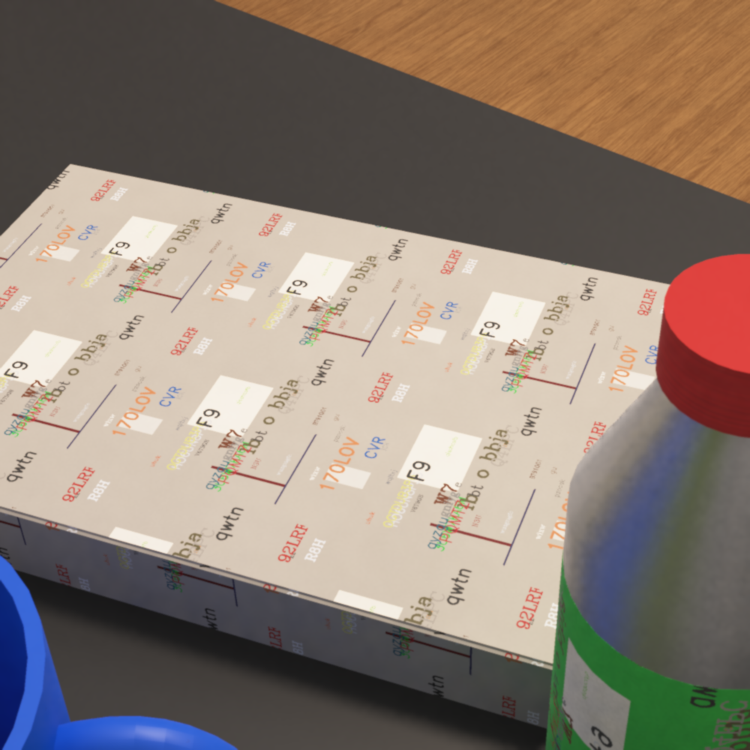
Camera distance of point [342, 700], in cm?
around 34.8 cm

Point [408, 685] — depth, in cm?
around 35.0 cm

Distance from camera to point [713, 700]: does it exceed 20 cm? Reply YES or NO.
YES

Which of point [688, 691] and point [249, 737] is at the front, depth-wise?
point [688, 691]

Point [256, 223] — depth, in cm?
around 45.8 cm

